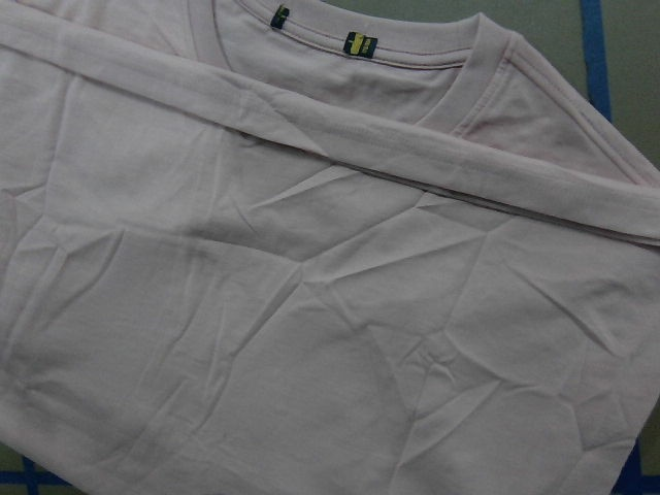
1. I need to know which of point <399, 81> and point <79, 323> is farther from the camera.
point <79, 323>
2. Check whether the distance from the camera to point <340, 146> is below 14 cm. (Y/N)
N.
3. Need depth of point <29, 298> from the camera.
It's about 32.9 cm away.
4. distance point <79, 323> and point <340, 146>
I'd say 21.2 cm.
